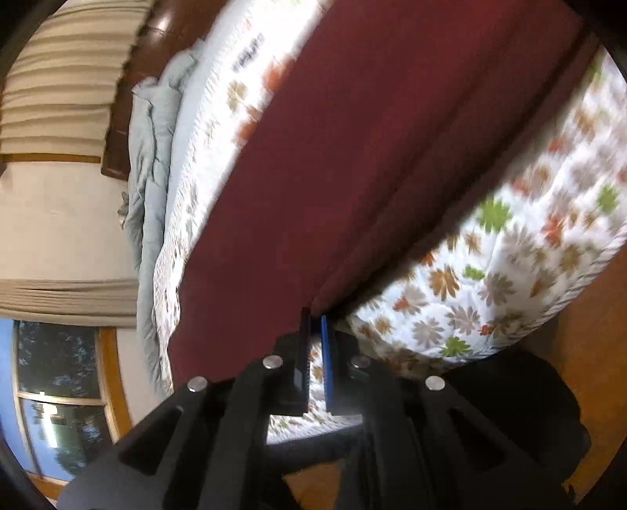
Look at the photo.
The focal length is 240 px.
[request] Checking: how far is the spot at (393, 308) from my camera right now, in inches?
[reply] 4
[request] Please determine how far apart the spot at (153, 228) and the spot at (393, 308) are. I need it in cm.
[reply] 121
